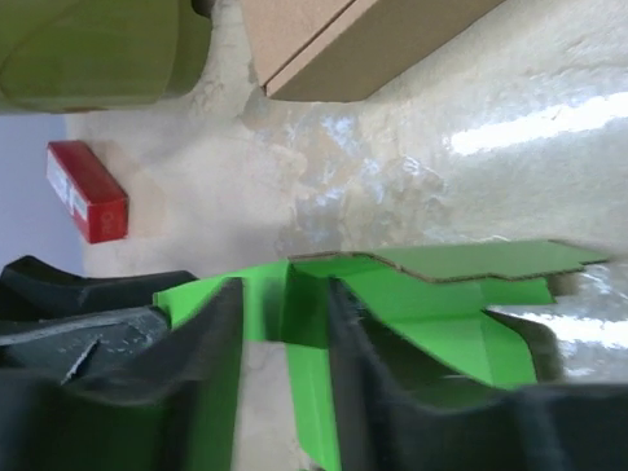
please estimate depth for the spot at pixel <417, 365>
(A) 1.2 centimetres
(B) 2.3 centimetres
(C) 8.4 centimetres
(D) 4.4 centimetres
C
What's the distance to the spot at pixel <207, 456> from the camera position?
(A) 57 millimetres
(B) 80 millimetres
B
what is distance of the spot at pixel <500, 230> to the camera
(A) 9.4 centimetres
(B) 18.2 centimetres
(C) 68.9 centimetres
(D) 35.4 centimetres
B
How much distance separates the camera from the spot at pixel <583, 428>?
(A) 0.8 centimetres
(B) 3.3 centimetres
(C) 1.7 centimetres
B
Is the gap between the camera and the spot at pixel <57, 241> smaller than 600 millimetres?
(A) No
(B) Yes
A
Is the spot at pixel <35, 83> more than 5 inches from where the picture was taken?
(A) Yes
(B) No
A
